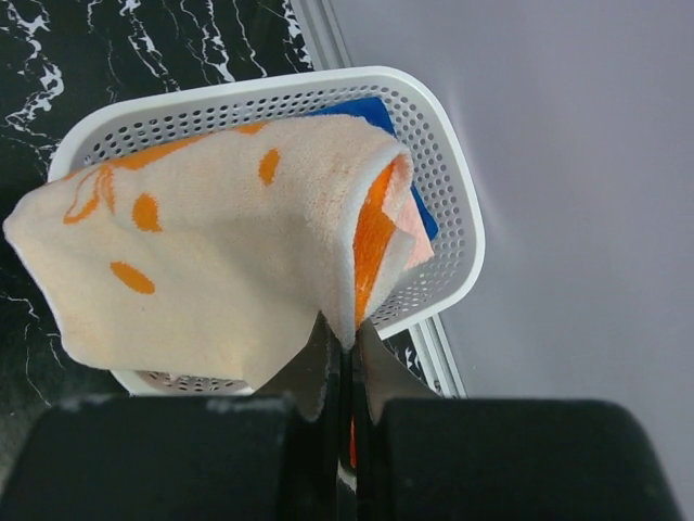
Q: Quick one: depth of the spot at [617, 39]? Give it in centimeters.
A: 28.0 cm or so.
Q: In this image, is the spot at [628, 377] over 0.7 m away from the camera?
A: Nope.
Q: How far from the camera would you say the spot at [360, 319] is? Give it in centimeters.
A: Depth: 12.6 cm.
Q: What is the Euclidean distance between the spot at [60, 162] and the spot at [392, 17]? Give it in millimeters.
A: Somewhere around 352 mm.
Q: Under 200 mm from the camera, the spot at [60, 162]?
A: Nope.
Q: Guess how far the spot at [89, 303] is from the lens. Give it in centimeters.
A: 21.4 cm from the camera.
